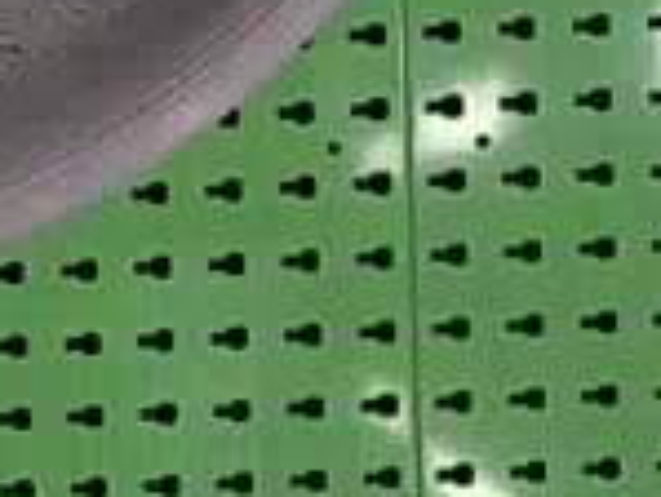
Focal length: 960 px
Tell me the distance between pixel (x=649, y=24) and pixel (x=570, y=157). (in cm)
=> 10.3 cm
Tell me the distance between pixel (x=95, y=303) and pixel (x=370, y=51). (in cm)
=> 25.4 cm
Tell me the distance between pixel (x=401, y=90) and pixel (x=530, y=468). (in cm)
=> 27.4 cm
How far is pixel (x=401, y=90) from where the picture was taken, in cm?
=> 67.6 cm
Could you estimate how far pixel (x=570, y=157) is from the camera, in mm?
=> 696 mm
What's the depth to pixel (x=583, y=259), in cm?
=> 69.8 cm
